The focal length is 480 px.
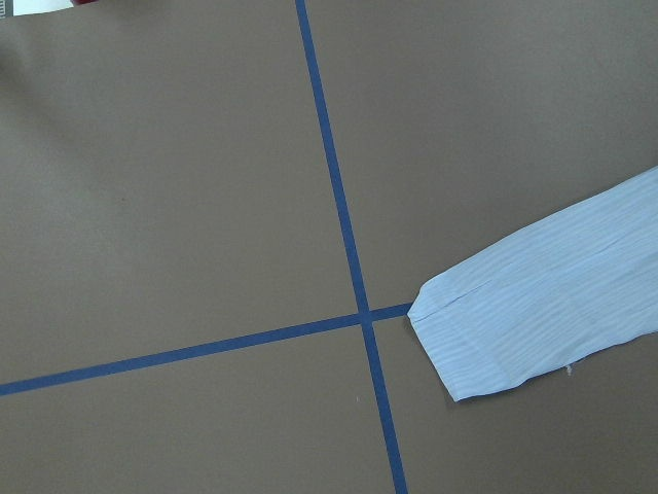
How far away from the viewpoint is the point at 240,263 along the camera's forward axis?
45.1cm

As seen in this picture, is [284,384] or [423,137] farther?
[423,137]

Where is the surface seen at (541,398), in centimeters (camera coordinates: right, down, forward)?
(18.0, 12.7, 40.7)

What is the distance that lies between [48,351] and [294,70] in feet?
1.191

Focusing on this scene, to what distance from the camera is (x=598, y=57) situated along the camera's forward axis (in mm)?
478

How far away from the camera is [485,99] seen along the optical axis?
0.475 metres

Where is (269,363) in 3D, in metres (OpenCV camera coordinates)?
(-0.053, 0.102, 0.428)

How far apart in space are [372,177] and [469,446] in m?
0.254

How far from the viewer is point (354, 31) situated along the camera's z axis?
50.3 centimetres

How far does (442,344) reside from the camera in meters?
0.420

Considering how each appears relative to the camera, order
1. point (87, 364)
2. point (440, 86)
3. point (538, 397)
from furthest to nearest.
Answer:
point (440, 86) > point (87, 364) > point (538, 397)

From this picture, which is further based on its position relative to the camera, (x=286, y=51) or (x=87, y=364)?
(x=286, y=51)

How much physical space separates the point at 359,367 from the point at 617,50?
406mm

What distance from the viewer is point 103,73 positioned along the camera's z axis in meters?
0.510

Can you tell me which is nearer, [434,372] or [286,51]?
[434,372]

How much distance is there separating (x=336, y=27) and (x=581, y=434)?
45.2 centimetres

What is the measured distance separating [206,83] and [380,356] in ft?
1.076

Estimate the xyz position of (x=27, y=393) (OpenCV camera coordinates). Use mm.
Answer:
(-276, 131, 435)

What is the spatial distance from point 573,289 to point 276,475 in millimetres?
305

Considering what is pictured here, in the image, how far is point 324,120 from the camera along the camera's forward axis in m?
0.481

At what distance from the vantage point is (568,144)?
0.459 metres

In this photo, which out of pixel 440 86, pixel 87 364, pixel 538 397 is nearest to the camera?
pixel 538 397

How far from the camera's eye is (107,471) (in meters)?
0.415
